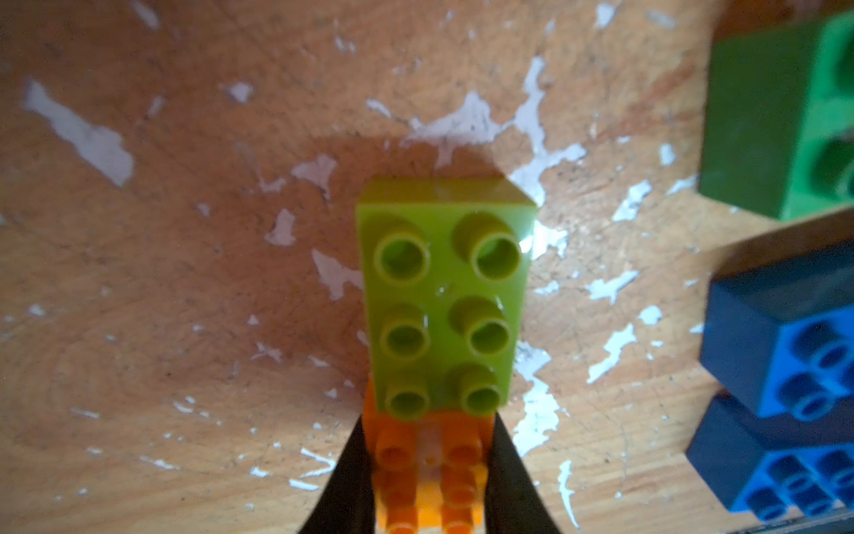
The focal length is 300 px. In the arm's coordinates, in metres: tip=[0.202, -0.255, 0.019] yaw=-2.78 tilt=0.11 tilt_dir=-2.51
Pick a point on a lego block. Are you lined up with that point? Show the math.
Lego block: at (778, 143)
Spot straight below the gripper: (431, 428)
Error right in the picture ≈ 0.061 m
Error up in the picture ≈ 0.080 m
Picture right, in the arm's axes = (cos(yaw), sin(yaw)) = (cos(-2.78), sin(-2.78)) = (-0.935, -0.354)
Picture up, in the arm's axes = (-sin(yaw), cos(yaw)) = (0.354, -0.935)
Move = error right * picture right + error up * picture up = 0.061 * (-0.935, -0.354) + 0.080 * (0.354, -0.935) = (-0.029, -0.096) m
Target = tip + move = (0.202, -0.255) + (-0.029, -0.096) = (0.173, -0.351) m
Distance to move = sqrt((-0.029)^2 + (-0.096)^2) = 0.100 m
Lined up (within 0.02 m)? 0.100 >= 0.02, so no
